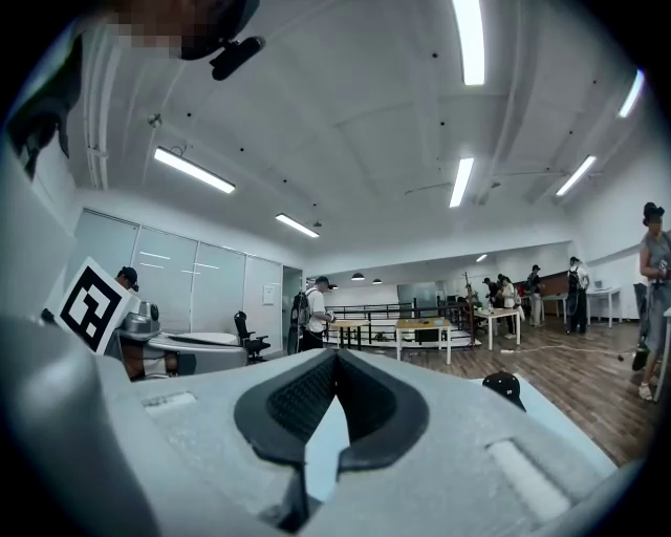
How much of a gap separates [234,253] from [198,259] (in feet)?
2.514

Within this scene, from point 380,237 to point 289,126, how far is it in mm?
3272

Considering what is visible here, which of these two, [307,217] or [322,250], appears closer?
[307,217]

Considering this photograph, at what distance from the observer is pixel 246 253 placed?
3.246m

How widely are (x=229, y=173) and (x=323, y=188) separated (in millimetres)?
1952

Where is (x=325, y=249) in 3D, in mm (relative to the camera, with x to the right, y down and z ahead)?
(-350, -659, 4881)

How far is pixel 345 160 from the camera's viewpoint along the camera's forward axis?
248.6 centimetres

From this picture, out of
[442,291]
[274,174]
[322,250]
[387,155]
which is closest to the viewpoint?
[387,155]

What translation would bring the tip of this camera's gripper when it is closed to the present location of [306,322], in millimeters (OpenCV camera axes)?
(-379, 620, 1843)

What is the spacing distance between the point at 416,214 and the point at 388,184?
52.02 inches

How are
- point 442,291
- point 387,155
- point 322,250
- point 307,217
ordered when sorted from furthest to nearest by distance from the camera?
point 442,291 → point 322,250 → point 307,217 → point 387,155

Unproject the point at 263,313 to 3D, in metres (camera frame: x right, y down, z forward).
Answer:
(-1.706, 1.003, 3.427)

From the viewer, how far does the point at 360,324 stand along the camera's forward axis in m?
3.203

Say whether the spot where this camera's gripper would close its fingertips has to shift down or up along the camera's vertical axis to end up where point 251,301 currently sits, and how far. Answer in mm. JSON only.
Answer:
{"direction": "down", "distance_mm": 639}

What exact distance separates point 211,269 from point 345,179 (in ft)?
10.383

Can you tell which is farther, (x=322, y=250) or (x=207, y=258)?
(x=322, y=250)

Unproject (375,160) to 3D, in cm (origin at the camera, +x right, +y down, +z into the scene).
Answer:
(70.3, -196.3, 246.1)

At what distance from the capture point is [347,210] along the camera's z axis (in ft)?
13.301

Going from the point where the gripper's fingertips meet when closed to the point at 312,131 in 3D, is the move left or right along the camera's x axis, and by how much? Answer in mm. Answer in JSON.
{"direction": "left", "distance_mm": 349}

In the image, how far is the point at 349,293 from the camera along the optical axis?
267.68 inches

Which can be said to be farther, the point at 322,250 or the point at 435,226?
the point at 322,250

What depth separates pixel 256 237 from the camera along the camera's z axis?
351.6 cm

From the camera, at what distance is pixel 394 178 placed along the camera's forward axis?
2863 millimetres

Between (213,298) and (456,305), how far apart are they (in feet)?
17.063

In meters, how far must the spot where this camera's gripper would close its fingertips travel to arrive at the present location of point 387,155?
3.148

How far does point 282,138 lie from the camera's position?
1.968 meters

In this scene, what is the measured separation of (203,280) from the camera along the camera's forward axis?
237.0 cm
